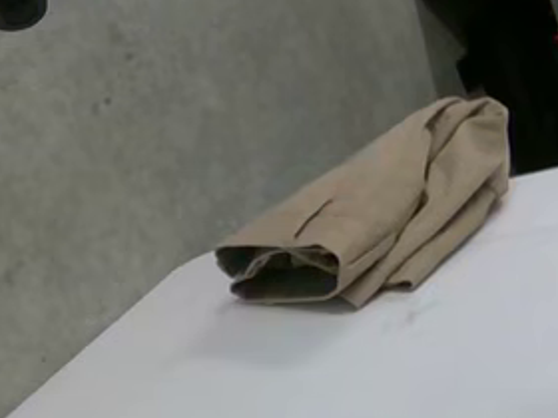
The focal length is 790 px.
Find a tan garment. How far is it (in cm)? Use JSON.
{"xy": [375, 225], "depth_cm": 58.0}
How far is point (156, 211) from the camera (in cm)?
93.1
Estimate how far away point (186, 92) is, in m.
1.01
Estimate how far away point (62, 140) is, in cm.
83.6
